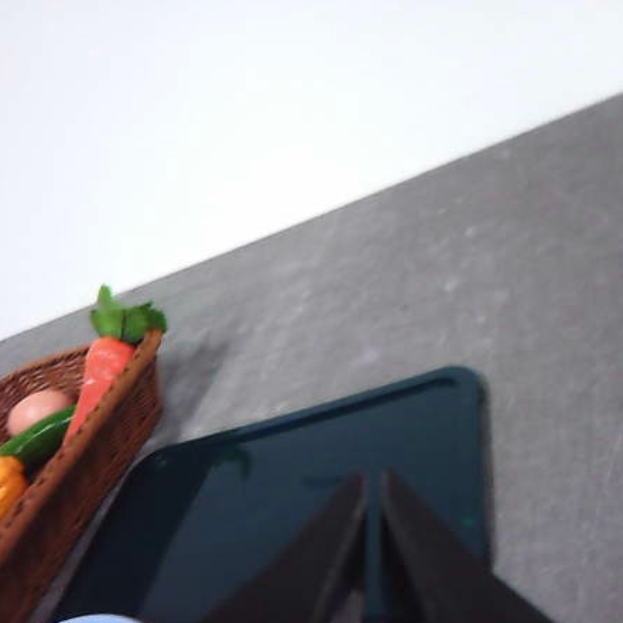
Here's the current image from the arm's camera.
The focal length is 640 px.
| delta to the black tray near column 295, row 500 (gripper frame) | Left by 43 millimetres, down by 146 millimetres, forward by 200 millimetres |
